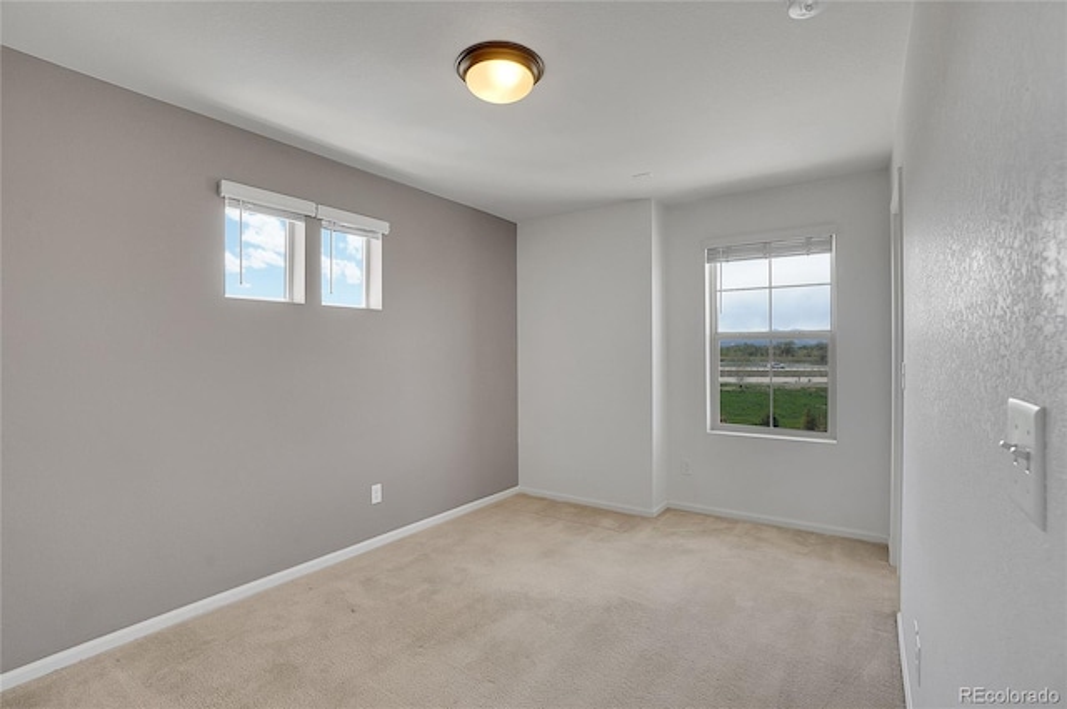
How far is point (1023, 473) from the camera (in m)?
0.638
